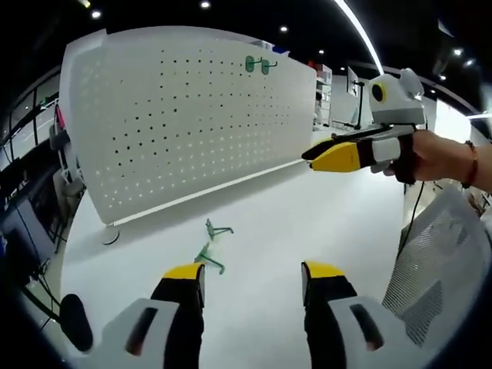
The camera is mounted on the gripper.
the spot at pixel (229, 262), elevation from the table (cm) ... 0.0
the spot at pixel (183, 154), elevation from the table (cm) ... 10.9
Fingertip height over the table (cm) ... 10.3
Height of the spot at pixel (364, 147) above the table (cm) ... 18.3
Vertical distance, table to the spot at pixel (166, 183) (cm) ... 5.7
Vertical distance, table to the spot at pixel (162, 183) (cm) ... 5.9
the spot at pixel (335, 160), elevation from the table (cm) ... 16.4
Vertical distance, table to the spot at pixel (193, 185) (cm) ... 3.1
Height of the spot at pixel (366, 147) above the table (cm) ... 18.4
